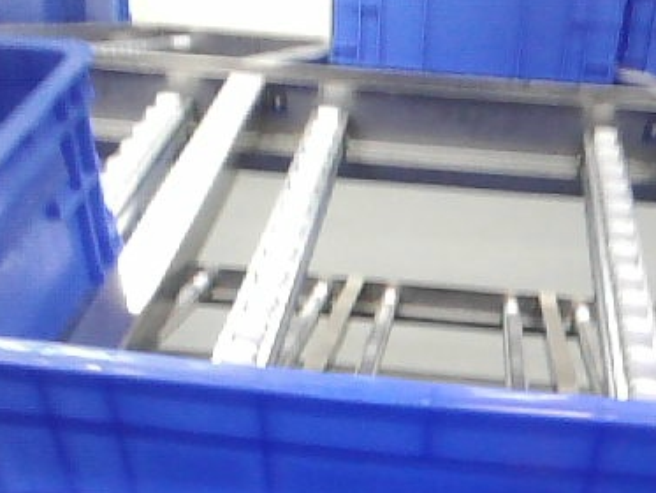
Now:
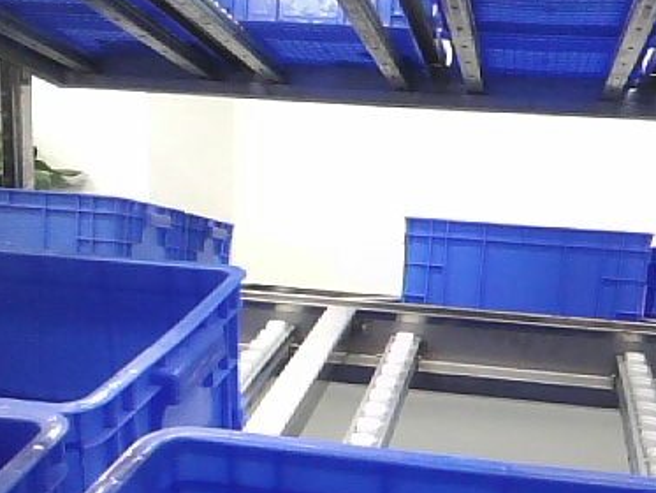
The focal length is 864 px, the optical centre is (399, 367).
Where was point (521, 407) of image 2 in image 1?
[469, 199]
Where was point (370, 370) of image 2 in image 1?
[286, 160]
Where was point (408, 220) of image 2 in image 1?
out of view
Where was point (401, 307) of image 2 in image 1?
[324, 72]
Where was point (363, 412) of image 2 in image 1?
[274, 226]
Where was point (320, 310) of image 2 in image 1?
[220, 82]
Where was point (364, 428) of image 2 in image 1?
[275, 249]
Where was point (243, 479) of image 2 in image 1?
[64, 410]
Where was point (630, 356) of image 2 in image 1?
[599, 134]
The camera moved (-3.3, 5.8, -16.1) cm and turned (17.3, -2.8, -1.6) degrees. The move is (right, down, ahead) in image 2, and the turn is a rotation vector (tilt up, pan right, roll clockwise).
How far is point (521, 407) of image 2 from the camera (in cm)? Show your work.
Match in image 1: (469, 199)
Lens distortion: small
Corrected for the turn = (469, 199) rotated by (-17.3, 2.8, 1.6) degrees = (512, 465)
Disparity in y = 465 - 407 = 58 px
Pixels from centre = 465 - 367 = 98 px
Depth = (focal length · move down - pixels from centre · move ahead) / disparity = (864 · 5.8 - 98 · (-16.1)) / 58 = (5011.2 - (-1577.8)) / 58 = 6589 / 58 = 113.6 cm
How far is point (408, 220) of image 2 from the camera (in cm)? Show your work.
Match in image 1: out of view, so can't triangulate
Depth ≈ 152.1 cm
